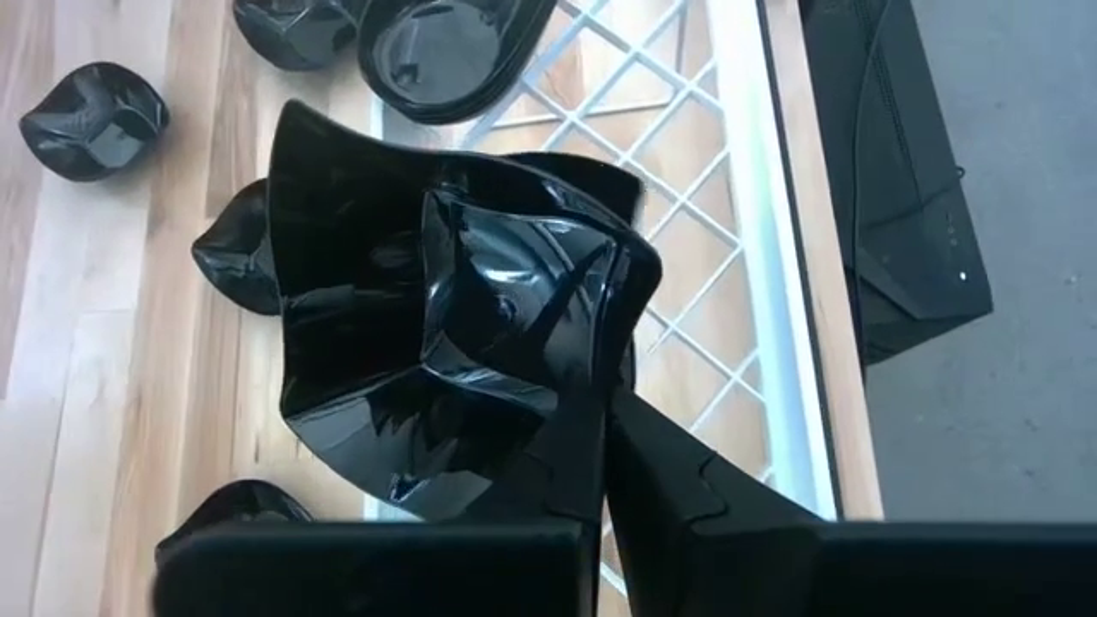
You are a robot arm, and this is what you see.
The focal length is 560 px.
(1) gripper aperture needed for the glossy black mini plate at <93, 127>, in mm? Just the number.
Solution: 87
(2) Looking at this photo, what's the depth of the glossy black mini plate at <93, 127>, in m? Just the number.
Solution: 0.374
